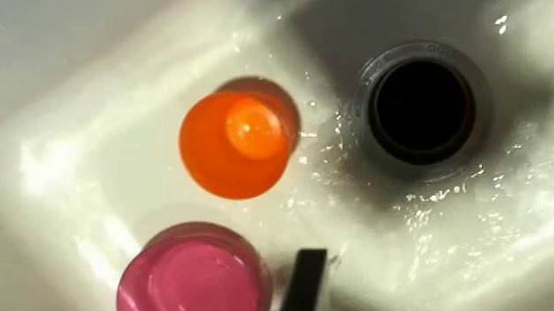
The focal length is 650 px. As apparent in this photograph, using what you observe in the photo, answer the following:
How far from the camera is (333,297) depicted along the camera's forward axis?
22.03 inches

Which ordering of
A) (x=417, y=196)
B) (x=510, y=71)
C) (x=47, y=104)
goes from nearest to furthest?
(x=510, y=71) < (x=417, y=196) < (x=47, y=104)

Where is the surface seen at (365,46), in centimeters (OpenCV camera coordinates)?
(7.0, -8.6, 51.7)

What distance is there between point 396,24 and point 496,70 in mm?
87

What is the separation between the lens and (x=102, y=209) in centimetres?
57.9

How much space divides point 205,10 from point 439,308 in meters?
0.31

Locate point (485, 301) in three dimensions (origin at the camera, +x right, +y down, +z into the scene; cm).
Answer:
(17.4, 12.2, 52.1)

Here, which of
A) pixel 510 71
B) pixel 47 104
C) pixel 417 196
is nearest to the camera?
pixel 510 71

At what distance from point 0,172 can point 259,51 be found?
236 mm

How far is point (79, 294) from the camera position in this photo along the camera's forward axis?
0.59 m

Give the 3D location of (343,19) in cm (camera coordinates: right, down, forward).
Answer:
(5.3, -10.6, 51.6)

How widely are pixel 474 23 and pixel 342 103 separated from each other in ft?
0.40

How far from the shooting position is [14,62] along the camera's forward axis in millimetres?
559

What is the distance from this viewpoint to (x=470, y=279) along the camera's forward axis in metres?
0.53

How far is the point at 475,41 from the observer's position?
499 mm

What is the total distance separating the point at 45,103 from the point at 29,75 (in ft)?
0.08

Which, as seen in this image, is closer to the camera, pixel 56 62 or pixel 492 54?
pixel 492 54

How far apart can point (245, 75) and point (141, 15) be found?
0.09 meters

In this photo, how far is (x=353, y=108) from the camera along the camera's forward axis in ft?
1.74

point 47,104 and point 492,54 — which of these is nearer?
point 492,54

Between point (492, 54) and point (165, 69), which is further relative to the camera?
point (165, 69)

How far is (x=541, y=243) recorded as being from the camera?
506 millimetres

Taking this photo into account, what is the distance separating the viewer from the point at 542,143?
49.8 cm
